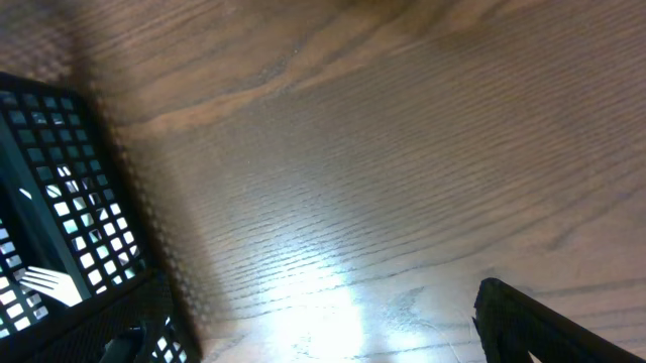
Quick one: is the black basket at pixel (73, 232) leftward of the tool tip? Yes
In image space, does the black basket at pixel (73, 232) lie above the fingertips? Yes
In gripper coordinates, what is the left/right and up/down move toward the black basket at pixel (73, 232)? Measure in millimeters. Left 158 millimeters, down 45 millimeters
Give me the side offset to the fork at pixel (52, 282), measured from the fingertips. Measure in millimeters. Left 226 millimeters
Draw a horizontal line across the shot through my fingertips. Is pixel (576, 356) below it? Yes
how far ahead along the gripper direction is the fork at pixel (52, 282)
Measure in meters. Around 0.139 meters
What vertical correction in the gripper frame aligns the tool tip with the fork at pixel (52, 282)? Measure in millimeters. Down 121 millimeters
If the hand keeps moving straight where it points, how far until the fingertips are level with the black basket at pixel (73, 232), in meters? Around 0.101 meters
